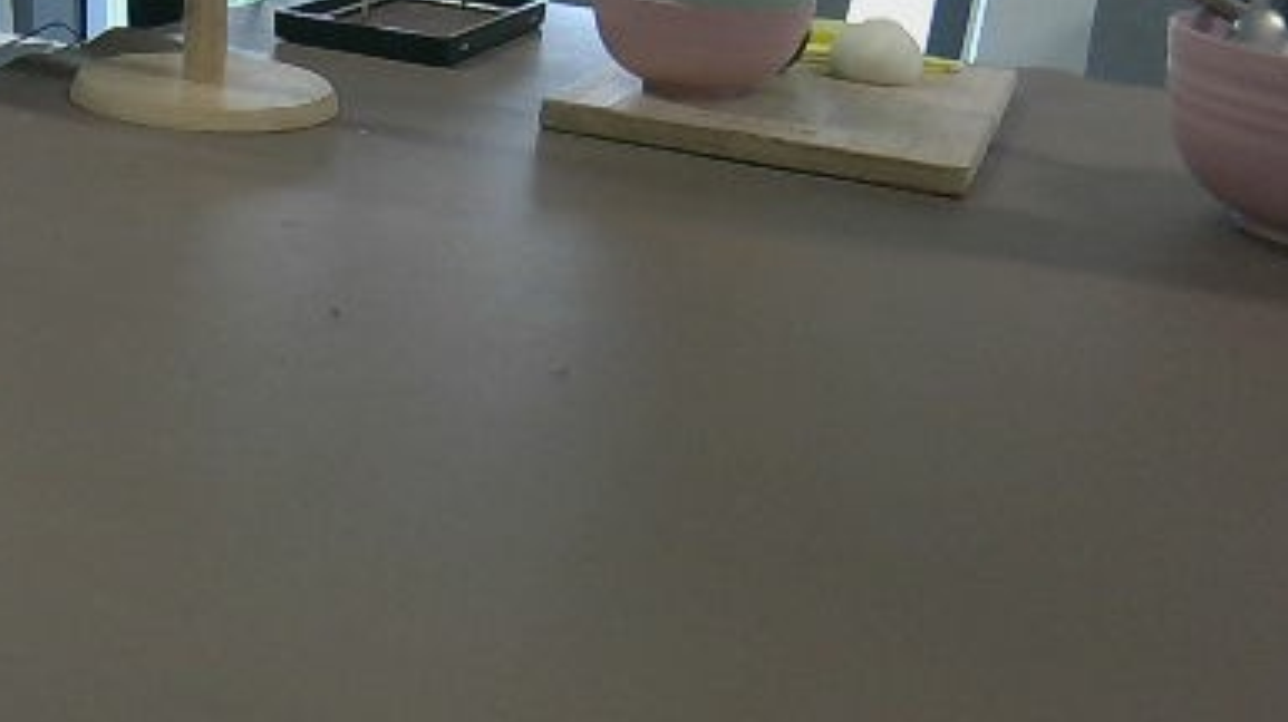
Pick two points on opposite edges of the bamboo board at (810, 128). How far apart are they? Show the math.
Real size ≈ 25.5 cm
Edge pixels: (546, 124), (994, 132)
Size in the image = √((994 − 546)² + (132 − 124)²) = 448 px
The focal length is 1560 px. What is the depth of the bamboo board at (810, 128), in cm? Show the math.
Depth = focal length × real size ÷ size in the image = 1560 × 25.5 ÷ 448 = 88.8 cm
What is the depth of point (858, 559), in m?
0.432
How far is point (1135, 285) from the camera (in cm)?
68.8
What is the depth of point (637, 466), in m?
0.478
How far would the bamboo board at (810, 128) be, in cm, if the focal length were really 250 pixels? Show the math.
Depth = focal length × real size ÷ size in the image = 250 × 25.5 ÷ 448 = 14.2 cm
